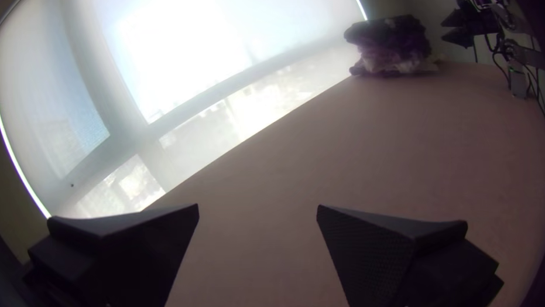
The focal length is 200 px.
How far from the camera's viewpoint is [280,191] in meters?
0.276

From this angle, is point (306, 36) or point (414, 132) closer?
point (414, 132)

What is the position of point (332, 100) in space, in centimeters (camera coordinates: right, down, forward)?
(15.9, -14.0, 50.6)

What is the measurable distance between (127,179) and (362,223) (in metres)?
0.724

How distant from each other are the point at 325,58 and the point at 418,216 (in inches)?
34.41

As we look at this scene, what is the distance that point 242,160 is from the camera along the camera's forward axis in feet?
1.327

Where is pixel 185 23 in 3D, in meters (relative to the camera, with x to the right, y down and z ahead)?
(-0.288, -0.450, 0.542)

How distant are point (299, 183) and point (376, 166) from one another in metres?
0.109

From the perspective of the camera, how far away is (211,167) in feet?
1.426

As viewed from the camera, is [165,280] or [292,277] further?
[292,277]

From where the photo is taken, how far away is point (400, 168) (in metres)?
0.219

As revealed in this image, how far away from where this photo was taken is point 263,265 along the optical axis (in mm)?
183

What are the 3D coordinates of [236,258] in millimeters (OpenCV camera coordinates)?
(-38, 117, 201)

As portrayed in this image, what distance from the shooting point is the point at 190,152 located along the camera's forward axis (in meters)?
0.654

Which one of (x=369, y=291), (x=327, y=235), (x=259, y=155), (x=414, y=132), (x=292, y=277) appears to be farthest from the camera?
(x=259, y=155)

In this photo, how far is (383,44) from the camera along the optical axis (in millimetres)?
501

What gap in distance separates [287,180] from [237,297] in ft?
0.581

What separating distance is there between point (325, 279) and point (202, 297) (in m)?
0.128

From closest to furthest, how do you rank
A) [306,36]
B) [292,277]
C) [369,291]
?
1. [369,291]
2. [292,277]
3. [306,36]

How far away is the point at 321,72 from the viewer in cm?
86.0

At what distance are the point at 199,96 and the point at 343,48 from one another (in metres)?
0.762

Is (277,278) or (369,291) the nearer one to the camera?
(369,291)

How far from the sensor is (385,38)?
48.1 centimetres
